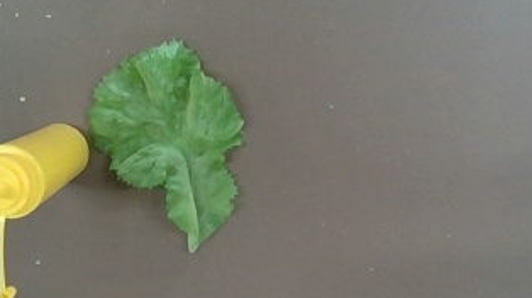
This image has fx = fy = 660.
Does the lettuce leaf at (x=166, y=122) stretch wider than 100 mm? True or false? true
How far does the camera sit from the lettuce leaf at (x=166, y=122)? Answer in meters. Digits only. 0.535
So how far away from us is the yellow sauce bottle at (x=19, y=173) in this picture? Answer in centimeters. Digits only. 40.2
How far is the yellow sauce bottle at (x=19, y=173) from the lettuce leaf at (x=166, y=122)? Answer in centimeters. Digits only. 16.1
